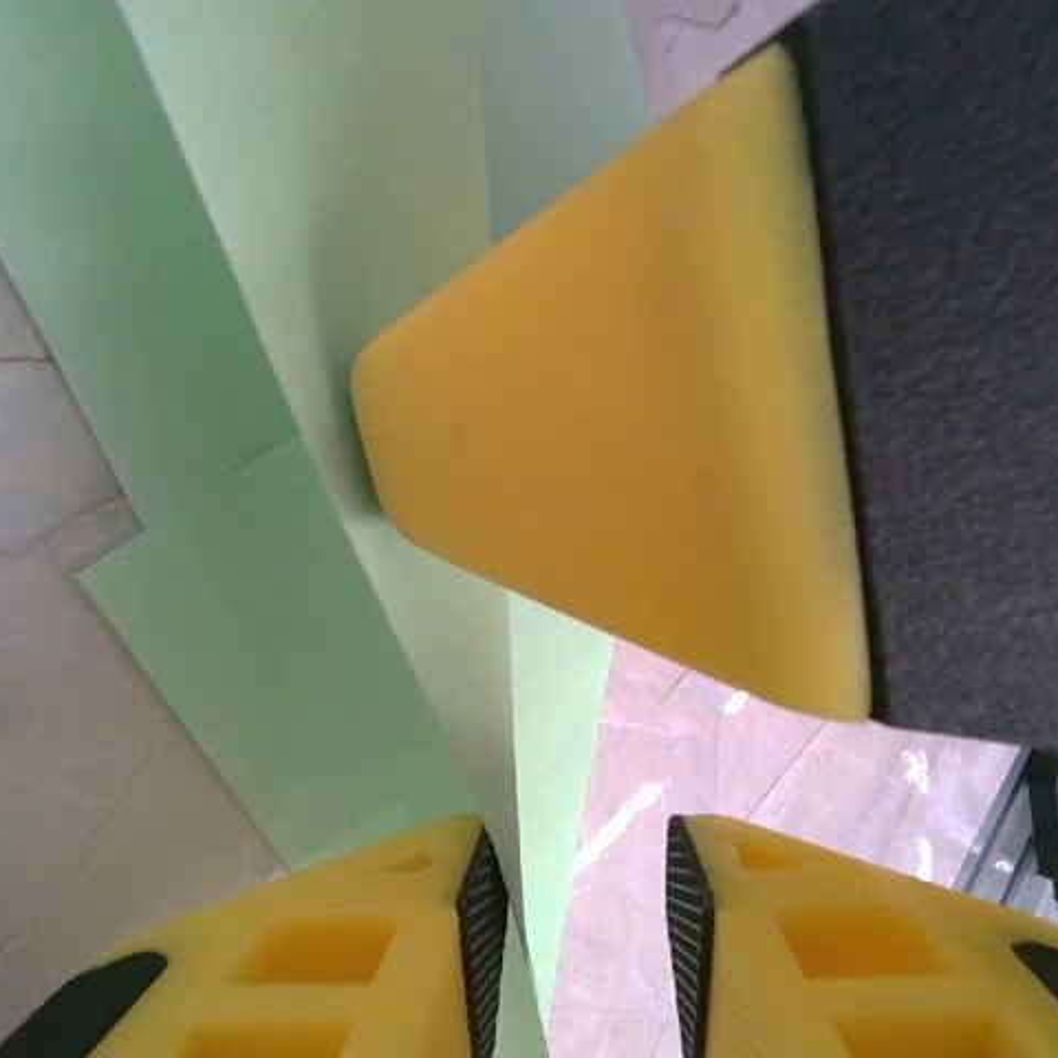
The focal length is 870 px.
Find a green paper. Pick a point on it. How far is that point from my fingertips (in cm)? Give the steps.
Where the fingertips would meet: at (585, 859), depth ≈ 9.3 cm
Green paper: at (34, 93), depth ≈ 7.7 cm
Ahead = object depth − fingertip depth = 7.7 − 9.3 = -1.6 cm
Right of the fingertips ≈ -5.0 cm
Down from the fingertips ≈ -7.5 cm
Straight-line distance = √(ahead² + right² + down²) = √((-1.6)² + (-5.0)² + (-7.5)²) = 9.2 cm
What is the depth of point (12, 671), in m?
0.08
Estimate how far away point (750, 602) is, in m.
0.05
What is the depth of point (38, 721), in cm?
8.0
